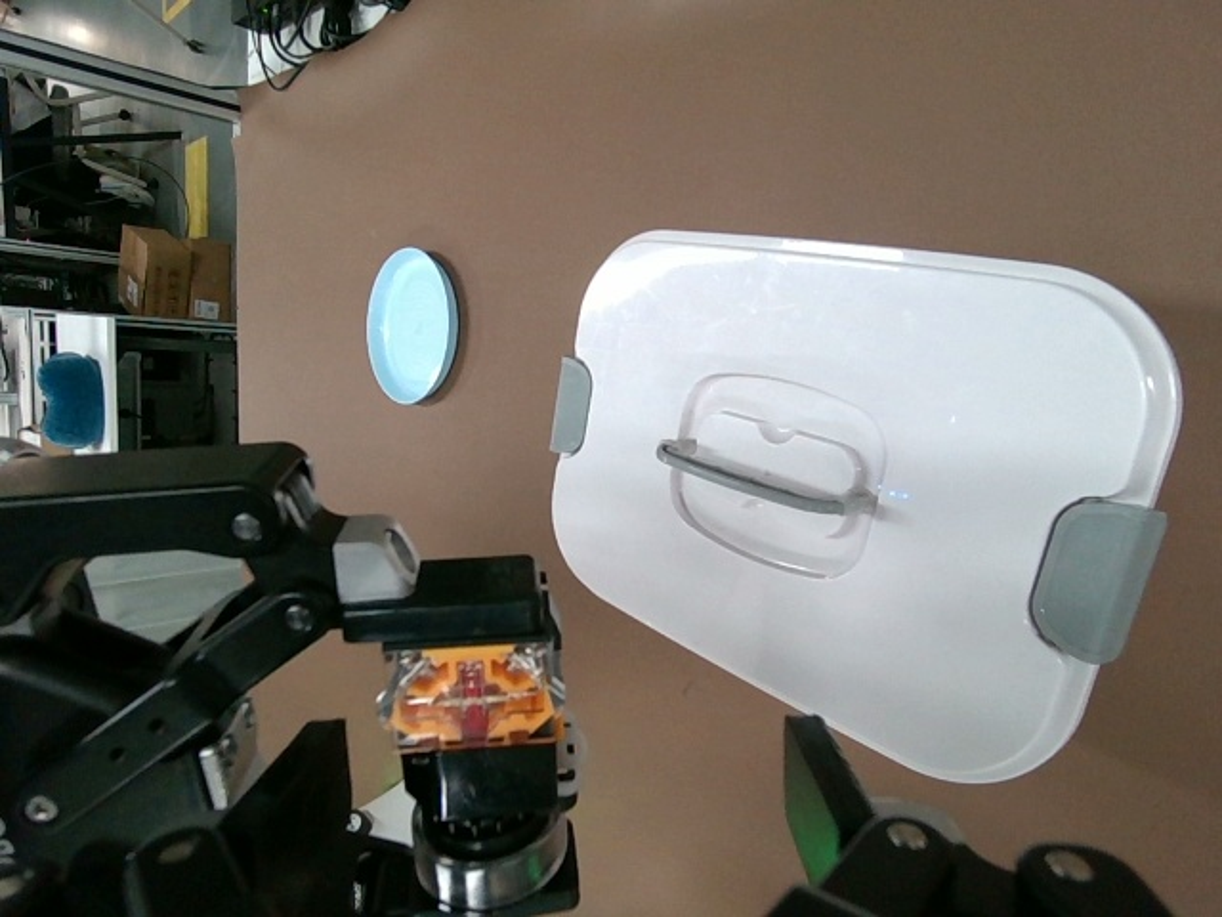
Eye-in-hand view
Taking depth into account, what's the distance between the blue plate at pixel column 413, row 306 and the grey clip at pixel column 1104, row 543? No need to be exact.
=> Estimated: 0.78 meters.
